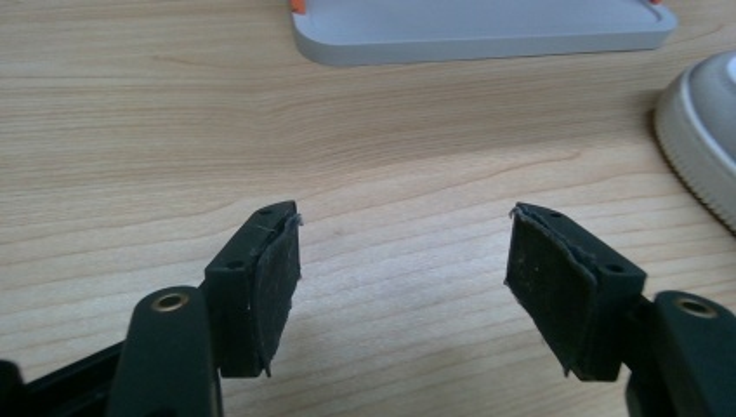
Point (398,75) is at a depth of 0.198 m.
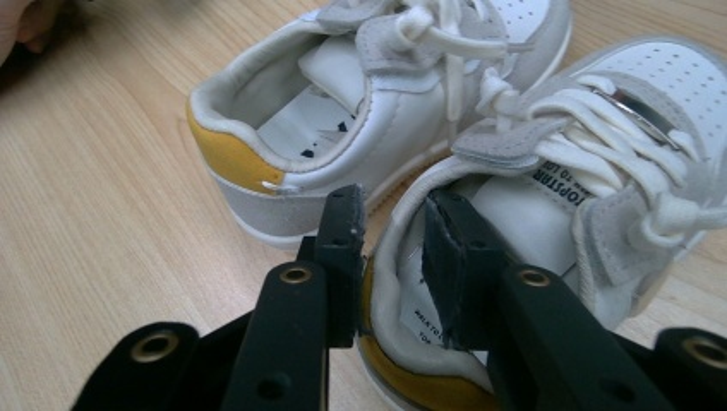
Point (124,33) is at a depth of 0.230 m.
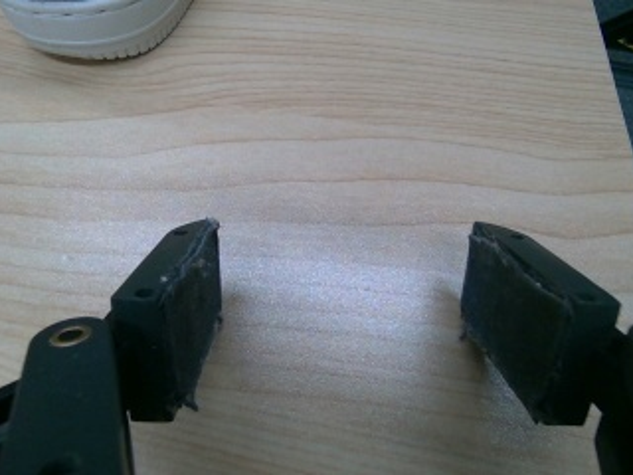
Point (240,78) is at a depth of 0.145 m.
